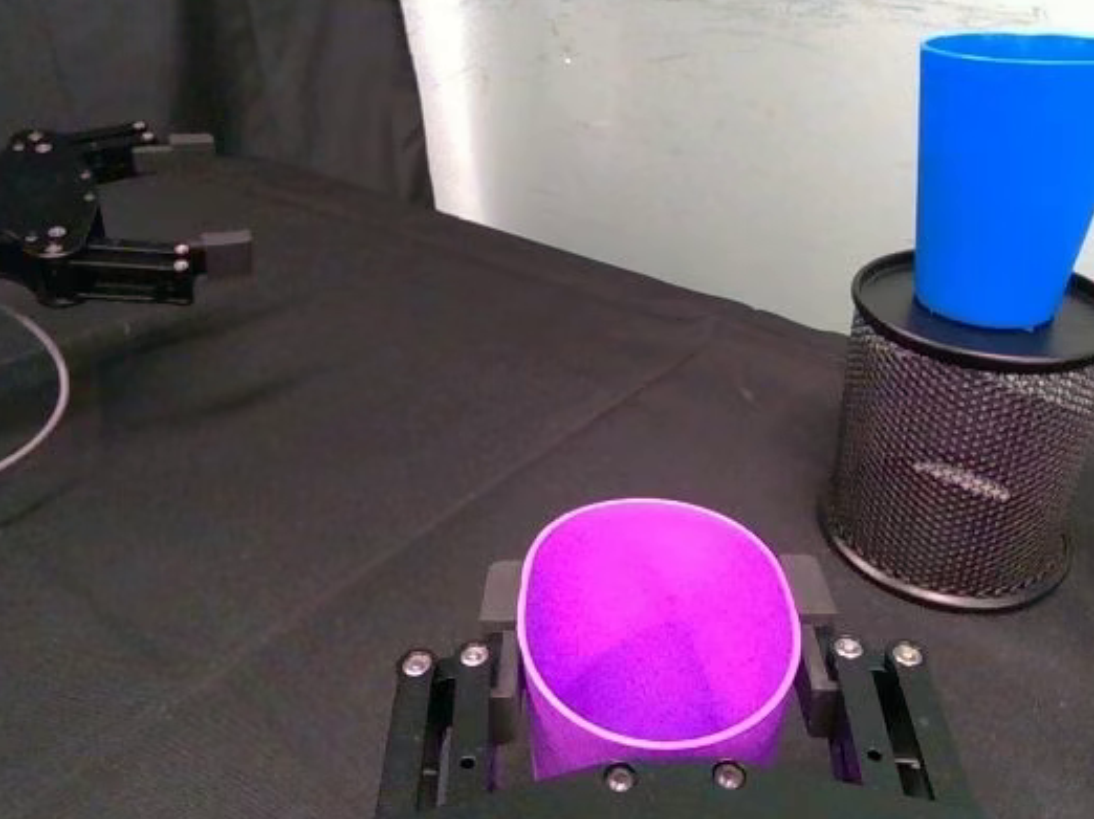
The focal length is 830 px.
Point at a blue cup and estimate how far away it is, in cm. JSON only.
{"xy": [1023, 112], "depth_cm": 21.8}
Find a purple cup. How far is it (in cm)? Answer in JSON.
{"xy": [661, 644], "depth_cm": 16.9}
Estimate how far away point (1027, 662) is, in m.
0.254
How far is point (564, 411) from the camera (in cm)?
39.2
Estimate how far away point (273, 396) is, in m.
0.408
